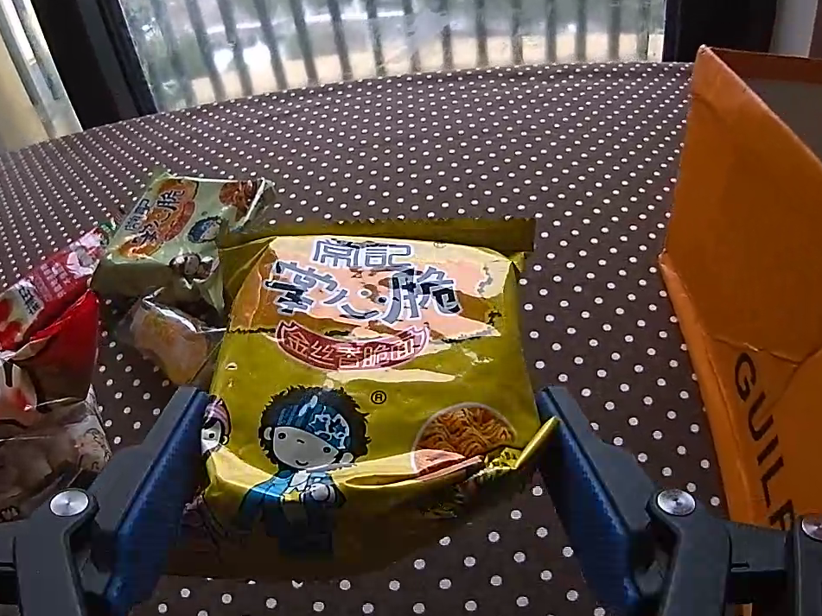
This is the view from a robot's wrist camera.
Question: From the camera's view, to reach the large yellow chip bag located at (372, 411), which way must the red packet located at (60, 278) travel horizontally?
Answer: right

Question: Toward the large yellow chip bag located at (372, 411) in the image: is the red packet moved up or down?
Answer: down

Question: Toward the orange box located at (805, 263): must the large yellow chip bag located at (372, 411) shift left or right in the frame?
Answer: right

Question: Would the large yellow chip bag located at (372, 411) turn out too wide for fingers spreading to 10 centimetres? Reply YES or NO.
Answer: NO

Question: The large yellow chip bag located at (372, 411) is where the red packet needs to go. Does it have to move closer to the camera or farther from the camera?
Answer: closer

